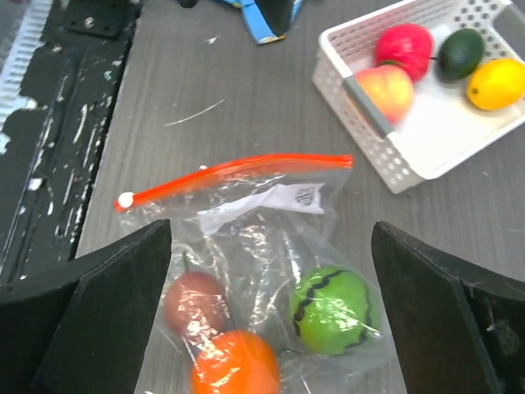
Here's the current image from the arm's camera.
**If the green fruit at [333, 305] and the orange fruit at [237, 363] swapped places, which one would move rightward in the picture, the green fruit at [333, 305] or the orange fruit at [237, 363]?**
The orange fruit

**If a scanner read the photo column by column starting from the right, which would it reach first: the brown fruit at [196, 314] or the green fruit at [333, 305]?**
The green fruit

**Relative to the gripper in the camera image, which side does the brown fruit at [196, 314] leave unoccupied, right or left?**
Right

